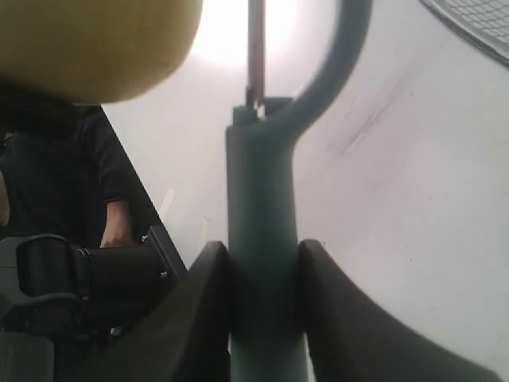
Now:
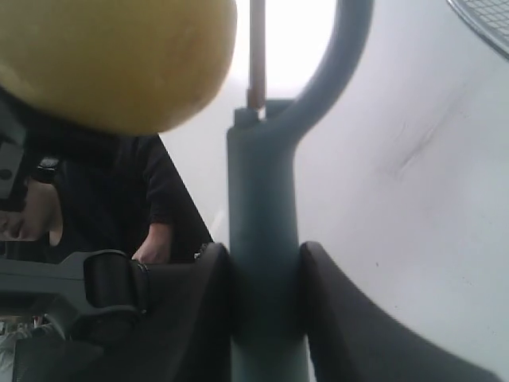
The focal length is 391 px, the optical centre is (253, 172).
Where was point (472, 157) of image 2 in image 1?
[417, 134]
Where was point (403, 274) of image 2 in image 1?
[349, 253]
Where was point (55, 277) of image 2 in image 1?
out of view
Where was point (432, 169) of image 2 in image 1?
[379, 147]
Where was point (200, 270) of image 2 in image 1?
on the gripper
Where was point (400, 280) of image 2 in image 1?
[346, 259]
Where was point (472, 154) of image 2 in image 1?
[418, 132]
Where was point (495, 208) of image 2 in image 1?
[439, 186]
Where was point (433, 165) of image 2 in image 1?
[381, 142]
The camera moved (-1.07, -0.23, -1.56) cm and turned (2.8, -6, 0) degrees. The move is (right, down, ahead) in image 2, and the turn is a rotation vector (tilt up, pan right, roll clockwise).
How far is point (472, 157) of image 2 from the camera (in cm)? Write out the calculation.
Same point in image 1: (417, 134)
Lens distortion: small
With the camera's turn undone = (417, 134) rotated by (-2.8, 6, 0) degrees = (467, 152)
Disparity in x = 467 - 472 = -5 px, too small to triangulate
Depth ≈ 25.3 cm
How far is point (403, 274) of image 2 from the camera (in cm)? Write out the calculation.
Same point in image 1: (349, 253)
Lens distortion: small
With the camera's turn undone = (349, 253) rotated by (-2.8, 6, 0) degrees = (395, 276)
Disparity in x = 395 - 403 = -8 px, too small to triangulate
Depth ≈ 27.9 cm
